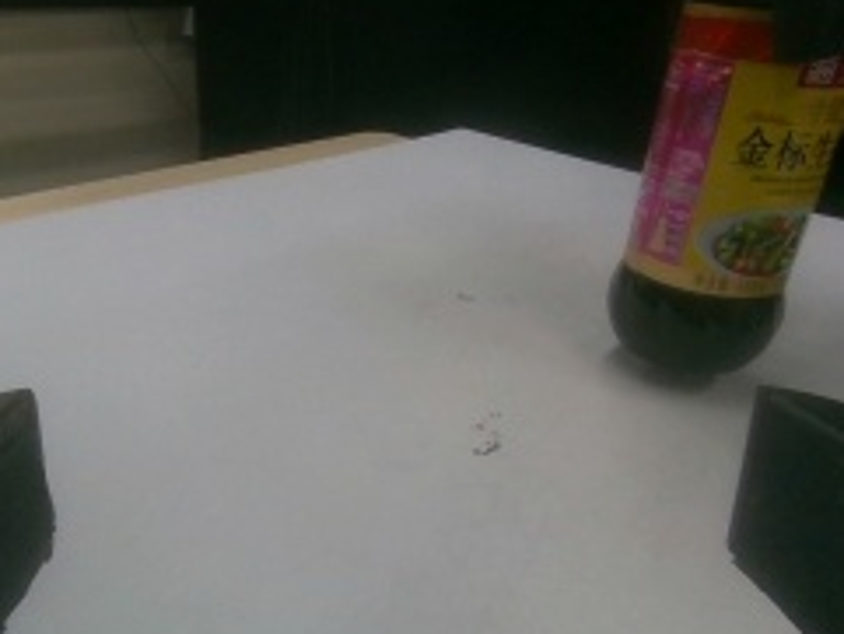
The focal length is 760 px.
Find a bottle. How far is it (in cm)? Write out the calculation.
Position in the image: (751, 113)
Edges: (645, 166), (808, 220)
Apparent span = sqrt((808 - 645)^2 + (220 - 166)^2) = 172 px
Physical span ≈ 5.9 cm
Depth = focal length * physical span / apparent span = 760 * 5.9 / 172 = 26.1 cm
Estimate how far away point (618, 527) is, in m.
0.24
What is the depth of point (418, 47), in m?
1.12
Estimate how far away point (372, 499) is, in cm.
24.5
